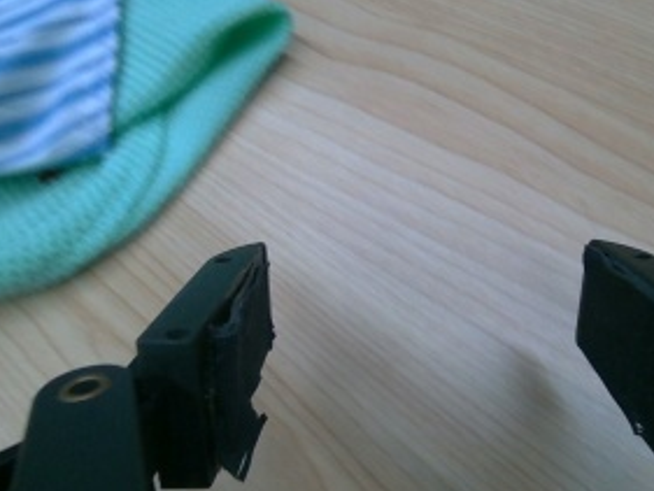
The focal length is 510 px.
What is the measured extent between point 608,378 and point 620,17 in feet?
0.487

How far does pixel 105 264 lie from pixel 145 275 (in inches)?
0.48

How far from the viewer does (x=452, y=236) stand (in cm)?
13.5

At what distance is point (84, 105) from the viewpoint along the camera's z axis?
0.151 metres

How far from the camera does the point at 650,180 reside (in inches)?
5.37

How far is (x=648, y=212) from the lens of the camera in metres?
0.132

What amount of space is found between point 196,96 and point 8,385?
0.092m

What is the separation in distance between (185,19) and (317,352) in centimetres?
10.8

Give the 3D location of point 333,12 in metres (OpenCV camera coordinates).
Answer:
(0.003, -0.086, 0.186)

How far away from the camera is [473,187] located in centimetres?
14.2

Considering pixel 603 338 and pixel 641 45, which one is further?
pixel 641 45

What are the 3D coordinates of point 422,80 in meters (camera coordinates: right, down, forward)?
(0.032, -0.055, 0.164)

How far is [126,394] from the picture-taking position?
0.207ft

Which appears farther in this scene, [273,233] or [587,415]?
[273,233]

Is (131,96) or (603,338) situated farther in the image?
(131,96)

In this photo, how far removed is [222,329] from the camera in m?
0.072

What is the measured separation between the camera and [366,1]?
18.7cm

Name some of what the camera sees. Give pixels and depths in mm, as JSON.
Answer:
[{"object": "mint-green cloth", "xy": [29, 240], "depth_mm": 137}, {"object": "striped cloth", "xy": [3, 66], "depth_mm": 149}]
